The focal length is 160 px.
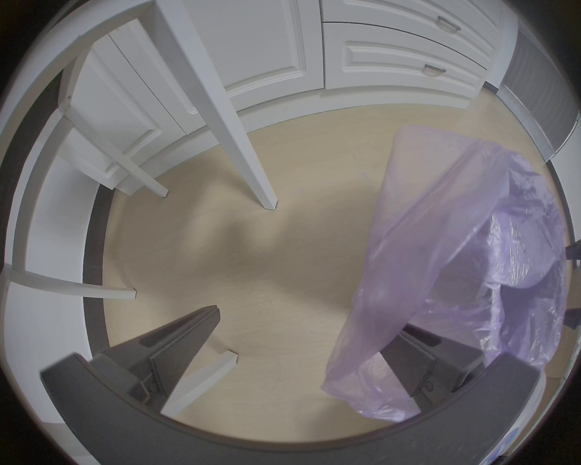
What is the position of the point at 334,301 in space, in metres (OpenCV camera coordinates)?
(0.080, 0.122, 0.264)

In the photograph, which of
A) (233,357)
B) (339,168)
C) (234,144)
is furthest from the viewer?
(339,168)

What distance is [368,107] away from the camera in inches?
15.56

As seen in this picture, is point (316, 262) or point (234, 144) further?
point (316, 262)

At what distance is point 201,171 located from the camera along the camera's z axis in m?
0.409

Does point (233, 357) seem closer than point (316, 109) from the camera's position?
Yes

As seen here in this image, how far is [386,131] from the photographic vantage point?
35.8 centimetres

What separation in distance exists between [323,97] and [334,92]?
0.037 m

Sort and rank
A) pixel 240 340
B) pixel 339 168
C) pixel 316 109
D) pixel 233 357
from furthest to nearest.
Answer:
pixel 316 109, pixel 339 168, pixel 240 340, pixel 233 357

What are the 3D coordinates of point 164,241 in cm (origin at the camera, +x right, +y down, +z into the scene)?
(-34.5, 2.2, 36.1)

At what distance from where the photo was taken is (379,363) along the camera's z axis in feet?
0.641

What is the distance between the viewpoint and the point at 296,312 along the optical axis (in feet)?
0.878

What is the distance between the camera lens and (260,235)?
322 mm

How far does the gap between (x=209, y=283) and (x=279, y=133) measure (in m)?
0.433

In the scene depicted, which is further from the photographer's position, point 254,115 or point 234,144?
point 254,115

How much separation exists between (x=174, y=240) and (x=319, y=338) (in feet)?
1.352

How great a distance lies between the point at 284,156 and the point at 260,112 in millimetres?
158

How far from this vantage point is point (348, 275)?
0.897 feet

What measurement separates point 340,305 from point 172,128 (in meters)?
0.582

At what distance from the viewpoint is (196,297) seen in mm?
303

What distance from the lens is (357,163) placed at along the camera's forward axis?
13.36 inches

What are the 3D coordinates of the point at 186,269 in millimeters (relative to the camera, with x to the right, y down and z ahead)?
(-247, 85, 327)

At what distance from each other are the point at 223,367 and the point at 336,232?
320 mm
